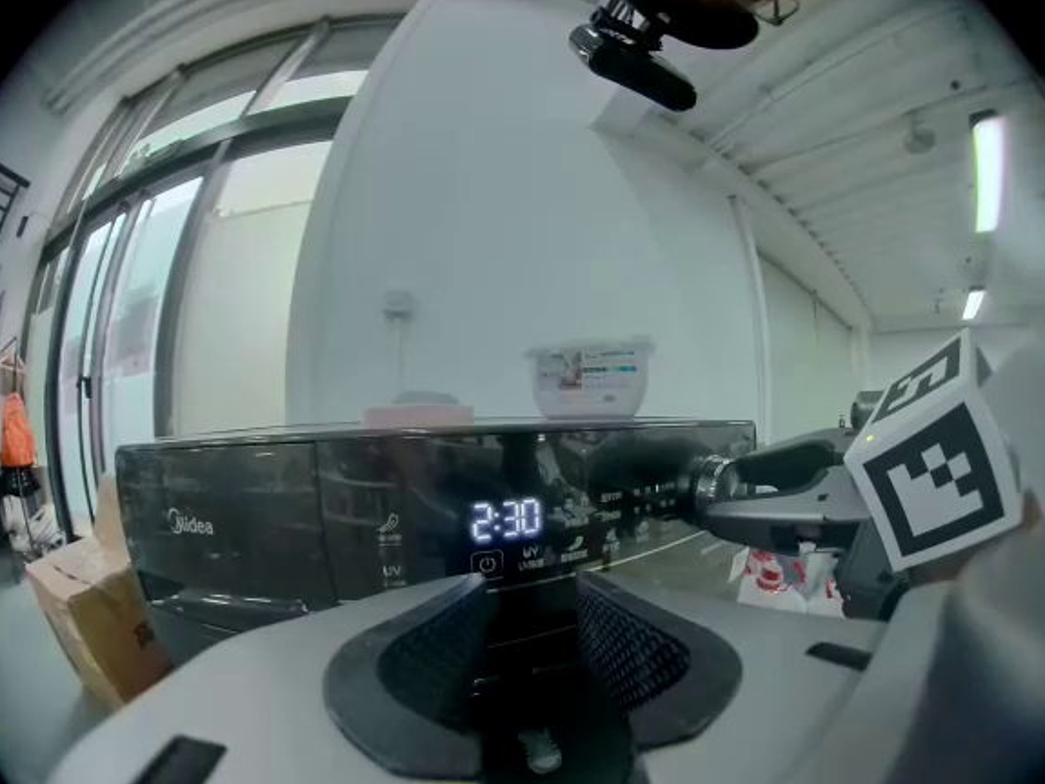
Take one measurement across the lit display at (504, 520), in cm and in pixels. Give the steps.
Real span: about 4.1 cm
Endpoints: (470, 524), (542, 517)
Apparent span = sqrt((542 - 470)^2 + (524 - 517)^2) = 72 px
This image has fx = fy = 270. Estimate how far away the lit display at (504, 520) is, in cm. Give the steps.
Distance from the camera = focal length * real span / apparent span = 270 * 4.1 / 72 = 15.4 cm
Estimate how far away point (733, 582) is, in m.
0.247
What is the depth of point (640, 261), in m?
1.092
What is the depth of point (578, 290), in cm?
100.4
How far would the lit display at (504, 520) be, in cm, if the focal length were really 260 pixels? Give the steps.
Distance from the camera = focal length * real span / apparent span = 260 * 4.1 / 72 = 14.8 cm
